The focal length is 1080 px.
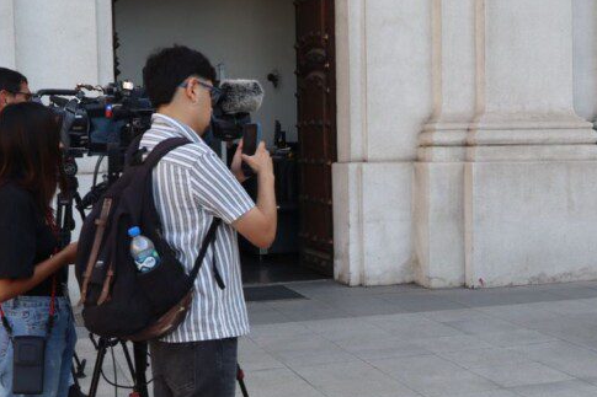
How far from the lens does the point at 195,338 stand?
3.36 metres

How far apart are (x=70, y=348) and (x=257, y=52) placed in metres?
12.2

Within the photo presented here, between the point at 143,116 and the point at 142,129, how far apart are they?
102 mm

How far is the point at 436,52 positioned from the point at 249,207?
7.83 metres

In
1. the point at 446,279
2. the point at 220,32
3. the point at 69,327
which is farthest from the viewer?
the point at 220,32

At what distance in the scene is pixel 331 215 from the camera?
11.4 meters

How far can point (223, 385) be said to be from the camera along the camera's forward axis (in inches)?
135

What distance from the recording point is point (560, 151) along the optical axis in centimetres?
1075

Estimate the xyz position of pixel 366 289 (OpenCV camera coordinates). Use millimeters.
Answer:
(671, 902, 10613)

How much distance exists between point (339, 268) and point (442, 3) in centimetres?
285

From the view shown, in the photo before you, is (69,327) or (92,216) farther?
(69,327)

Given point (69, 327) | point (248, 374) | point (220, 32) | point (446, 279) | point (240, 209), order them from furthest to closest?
point (220, 32) → point (446, 279) → point (248, 374) → point (69, 327) → point (240, 209)

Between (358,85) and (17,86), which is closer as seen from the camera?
(17,86)

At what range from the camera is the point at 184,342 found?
337 centimetres

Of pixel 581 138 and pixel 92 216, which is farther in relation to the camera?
pixel 581 138

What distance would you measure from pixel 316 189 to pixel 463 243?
1.96m

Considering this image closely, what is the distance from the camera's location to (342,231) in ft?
35.9

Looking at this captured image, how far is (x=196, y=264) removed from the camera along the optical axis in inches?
132

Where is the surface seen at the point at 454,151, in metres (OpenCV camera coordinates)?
(1.54, -0.46, 10.61)

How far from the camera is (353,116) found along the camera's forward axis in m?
10.8

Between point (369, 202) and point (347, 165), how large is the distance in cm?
45

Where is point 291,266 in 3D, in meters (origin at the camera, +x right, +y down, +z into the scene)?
(-0.09, 0.81, 12.87)

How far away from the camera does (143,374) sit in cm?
445
